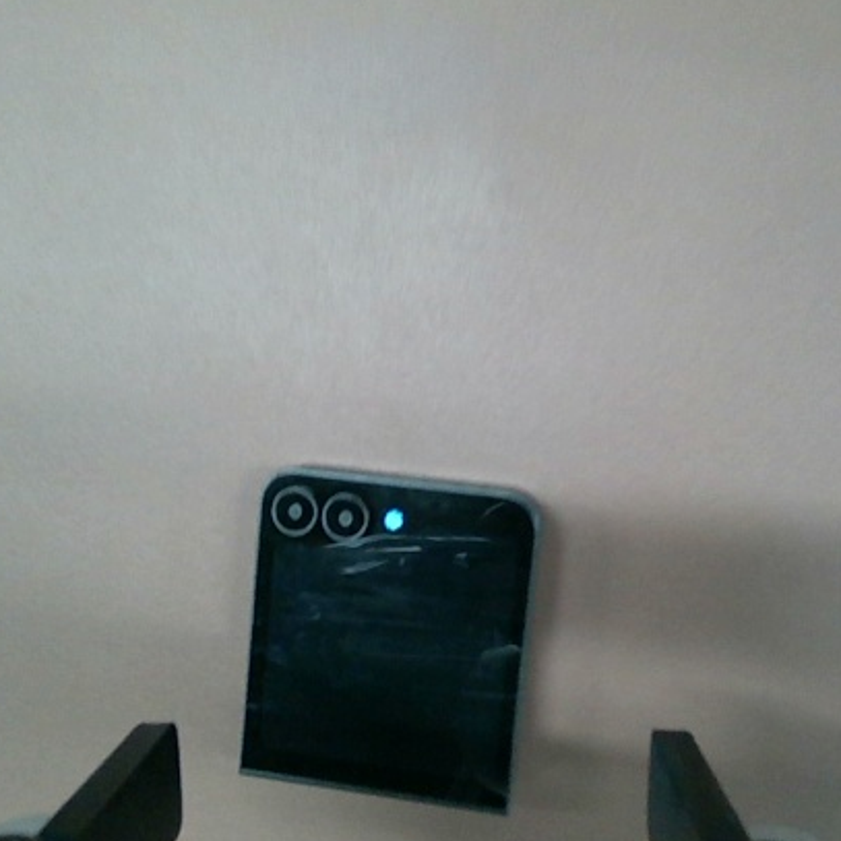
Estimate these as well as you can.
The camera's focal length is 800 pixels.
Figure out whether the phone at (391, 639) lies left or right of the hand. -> Left.
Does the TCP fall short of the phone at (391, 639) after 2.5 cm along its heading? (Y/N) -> Y.
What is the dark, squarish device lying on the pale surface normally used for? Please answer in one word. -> Communication
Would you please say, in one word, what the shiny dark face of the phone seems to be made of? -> Glass
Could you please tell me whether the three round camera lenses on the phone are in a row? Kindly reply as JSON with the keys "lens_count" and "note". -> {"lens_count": 2, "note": "There are only two round camera lenses on the phone, not three, and they sit side by side."}
